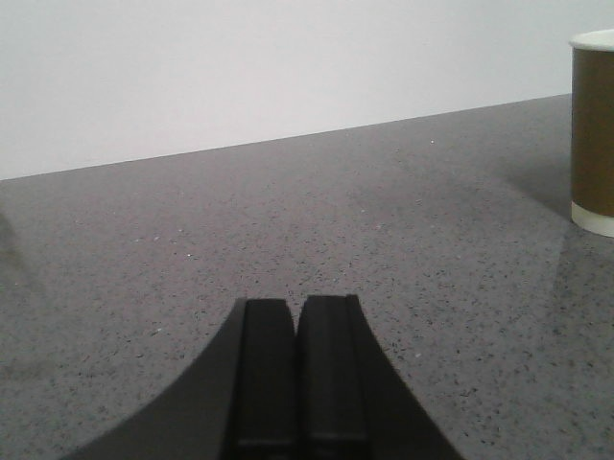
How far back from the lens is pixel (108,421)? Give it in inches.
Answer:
9.3
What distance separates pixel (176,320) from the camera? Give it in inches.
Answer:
12.0
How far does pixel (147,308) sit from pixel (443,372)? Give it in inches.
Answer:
7.6
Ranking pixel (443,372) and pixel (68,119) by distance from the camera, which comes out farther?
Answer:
pixel (68,119)
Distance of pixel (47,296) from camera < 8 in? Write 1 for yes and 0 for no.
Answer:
0
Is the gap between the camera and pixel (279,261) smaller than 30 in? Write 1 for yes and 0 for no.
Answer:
1
